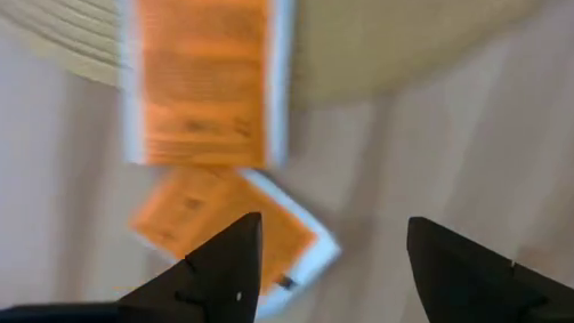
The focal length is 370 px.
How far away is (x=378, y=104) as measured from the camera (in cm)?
16.0

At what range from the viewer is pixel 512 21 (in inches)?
5.81

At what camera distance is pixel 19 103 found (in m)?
0.17

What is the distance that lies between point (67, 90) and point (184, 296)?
0.14 metres

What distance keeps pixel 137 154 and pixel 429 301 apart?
0.449 feet

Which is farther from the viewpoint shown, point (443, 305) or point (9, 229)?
point (9, 229)

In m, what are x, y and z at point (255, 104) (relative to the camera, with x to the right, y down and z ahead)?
(-0.013, -0.024, 0.157)

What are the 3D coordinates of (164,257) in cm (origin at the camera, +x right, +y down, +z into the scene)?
(-6.1, 4.8, 18.7)

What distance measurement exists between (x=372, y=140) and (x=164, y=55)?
0.313ft

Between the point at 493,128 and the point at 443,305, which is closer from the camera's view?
the point at 443,305

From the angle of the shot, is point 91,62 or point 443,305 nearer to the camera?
point 443,305

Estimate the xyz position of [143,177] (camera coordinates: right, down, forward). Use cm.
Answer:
(-6.7, 0.8, 17.6)

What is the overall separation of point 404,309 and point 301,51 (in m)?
0.14

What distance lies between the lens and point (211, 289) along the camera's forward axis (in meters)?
0.06

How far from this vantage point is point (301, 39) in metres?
0.15

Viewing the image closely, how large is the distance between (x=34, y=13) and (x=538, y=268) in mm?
259

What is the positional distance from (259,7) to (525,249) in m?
0.17

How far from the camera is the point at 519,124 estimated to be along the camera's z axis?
0.16 metres

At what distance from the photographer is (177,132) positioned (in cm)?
16.3

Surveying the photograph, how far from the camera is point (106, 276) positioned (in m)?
0.19

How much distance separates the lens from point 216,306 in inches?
2.61
